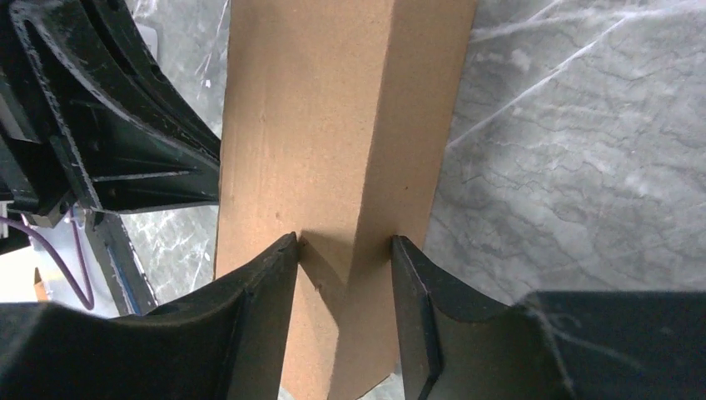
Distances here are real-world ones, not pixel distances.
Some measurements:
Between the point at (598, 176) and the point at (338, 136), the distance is 0.090 meters.
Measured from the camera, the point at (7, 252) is 1.493 meters away.
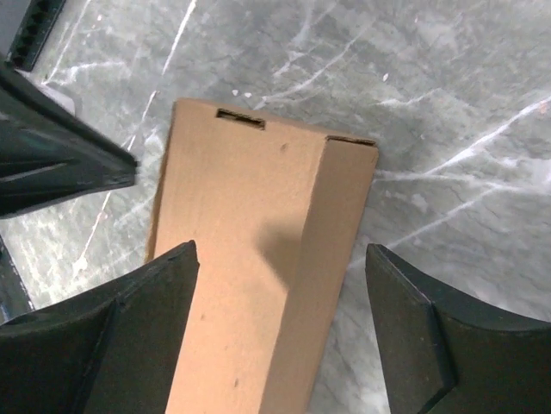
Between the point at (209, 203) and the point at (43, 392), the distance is 0.124 meters.
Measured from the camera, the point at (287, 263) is 0.157 meters away.
